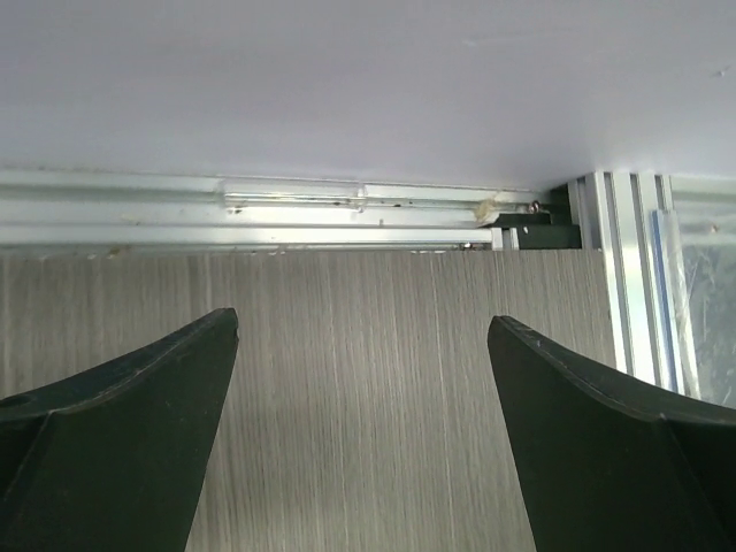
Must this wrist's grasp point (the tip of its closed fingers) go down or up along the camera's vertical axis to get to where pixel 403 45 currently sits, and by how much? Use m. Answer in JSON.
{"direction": "up", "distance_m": 0.102}

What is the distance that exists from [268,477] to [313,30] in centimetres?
21.5

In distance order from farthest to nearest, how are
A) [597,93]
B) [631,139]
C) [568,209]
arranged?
[568,209] > [631,139] > [597,93]

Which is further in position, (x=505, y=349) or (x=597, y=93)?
(x=597, y=93)

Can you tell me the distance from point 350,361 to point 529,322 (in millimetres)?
136

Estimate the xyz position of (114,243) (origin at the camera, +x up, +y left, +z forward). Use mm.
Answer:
(17, 133, 233)

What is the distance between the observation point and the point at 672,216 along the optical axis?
384 mm

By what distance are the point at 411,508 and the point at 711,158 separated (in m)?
0.339

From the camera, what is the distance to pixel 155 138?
0.727 feet

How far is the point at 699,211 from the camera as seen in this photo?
398 mm

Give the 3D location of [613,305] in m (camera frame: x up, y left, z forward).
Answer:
(-0.023, -0.191, 0.350)

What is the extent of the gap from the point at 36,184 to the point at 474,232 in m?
0.274

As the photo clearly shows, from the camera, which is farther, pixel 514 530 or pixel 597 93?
pixel 514 530

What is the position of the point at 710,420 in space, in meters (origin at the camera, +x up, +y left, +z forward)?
(-0.021, -0.049, 0.064)

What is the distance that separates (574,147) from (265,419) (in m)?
0.252

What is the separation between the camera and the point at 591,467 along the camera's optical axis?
8.3 centimetres

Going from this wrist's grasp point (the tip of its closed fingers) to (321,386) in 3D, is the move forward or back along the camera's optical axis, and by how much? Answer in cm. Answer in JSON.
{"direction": "forward", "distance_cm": 10.9}

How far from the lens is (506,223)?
35.5cm

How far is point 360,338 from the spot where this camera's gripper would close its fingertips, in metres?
0.123

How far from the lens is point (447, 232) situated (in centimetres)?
32.1

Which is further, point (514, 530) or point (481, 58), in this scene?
point (514, 530)

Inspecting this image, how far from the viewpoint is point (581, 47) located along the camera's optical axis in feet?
0.566

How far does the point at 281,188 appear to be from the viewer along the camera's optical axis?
0.972 ft

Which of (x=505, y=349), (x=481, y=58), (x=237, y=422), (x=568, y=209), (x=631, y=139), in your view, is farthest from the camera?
(x=568, y=209)

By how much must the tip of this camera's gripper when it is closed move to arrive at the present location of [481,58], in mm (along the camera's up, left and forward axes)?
(103, -46, 25)

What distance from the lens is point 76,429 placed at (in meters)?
0.069

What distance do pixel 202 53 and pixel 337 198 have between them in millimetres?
161
